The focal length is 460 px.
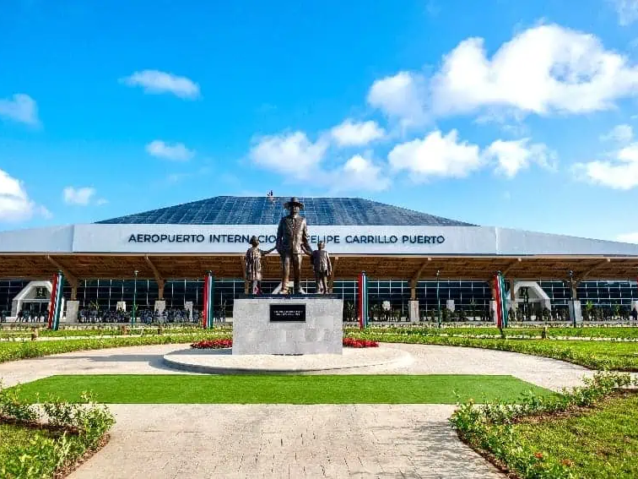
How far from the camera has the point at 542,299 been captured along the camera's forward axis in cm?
5877

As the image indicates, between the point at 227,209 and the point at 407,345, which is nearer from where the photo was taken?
the point at 407,345

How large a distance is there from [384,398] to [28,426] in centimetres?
618

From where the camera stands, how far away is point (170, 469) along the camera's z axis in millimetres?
5308

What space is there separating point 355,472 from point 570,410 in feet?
15.8

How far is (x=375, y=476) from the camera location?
5.15 meters

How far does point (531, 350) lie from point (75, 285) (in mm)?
46606

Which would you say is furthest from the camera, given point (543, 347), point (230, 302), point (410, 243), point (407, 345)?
point (230, 302)

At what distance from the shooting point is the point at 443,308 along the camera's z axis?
58198 mm

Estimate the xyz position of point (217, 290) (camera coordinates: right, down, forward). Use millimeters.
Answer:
(-12887, 6423, 58435)

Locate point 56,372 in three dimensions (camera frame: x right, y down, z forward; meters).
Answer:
(-7.39, 3.74, 12.91)

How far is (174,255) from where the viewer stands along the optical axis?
4456 centimetres

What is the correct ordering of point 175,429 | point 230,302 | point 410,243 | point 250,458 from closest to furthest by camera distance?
1. point 250,458
2. point 175,429
3. point 410,243
4. point 230,302

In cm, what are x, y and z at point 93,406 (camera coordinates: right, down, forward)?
(-320, 237, 649)

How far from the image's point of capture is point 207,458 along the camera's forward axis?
5696 mm

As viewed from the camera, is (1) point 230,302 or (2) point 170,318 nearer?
(2) point 170,318

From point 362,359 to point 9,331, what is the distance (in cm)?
2767

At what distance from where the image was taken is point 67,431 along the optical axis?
643cm

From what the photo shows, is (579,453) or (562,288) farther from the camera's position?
(562,288)

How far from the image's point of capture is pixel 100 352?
18.7 meters

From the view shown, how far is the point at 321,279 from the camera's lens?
54.9 ft

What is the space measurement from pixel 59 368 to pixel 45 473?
35.1 feet

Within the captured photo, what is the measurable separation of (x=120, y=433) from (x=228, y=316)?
53.5m
